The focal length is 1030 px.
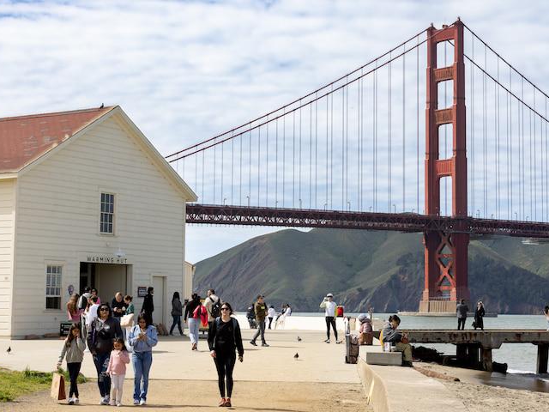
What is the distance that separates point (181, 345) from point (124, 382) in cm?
993

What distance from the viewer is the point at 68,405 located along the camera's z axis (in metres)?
14.2

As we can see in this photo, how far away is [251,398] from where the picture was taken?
50.7 feet

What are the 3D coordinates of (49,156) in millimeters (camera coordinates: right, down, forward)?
(-6452, -1413, 29588)

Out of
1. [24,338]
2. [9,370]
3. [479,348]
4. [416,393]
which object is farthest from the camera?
[479,348]

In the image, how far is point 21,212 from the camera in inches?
1129

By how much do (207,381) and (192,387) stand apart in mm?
895

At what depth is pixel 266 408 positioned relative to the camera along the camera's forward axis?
14.3 metres

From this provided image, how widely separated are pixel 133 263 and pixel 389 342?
14.8 m

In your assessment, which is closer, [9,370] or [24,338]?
[9,370]

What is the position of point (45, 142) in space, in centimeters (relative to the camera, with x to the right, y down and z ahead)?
(-684, -190, 3076)

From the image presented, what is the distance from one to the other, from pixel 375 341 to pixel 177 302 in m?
6.49

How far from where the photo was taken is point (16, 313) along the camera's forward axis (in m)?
28.2

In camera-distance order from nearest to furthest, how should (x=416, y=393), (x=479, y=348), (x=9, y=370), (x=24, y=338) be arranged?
1. (x=416, y=393)
2. (x=9, y=370)
3. (x=24, y=338)
4. (x=479, y=348)

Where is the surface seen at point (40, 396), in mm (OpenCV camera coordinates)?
(-3467, 2819, 15317)

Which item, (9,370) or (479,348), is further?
(479,348)

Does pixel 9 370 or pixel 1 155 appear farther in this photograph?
pixel 1 155

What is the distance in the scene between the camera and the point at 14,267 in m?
28.3

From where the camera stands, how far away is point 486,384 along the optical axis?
92.1 feet

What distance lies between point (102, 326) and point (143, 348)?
0.67m

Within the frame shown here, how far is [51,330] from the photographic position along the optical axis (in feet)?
95.8

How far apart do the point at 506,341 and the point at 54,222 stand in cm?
1699

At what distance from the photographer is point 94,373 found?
18.3m
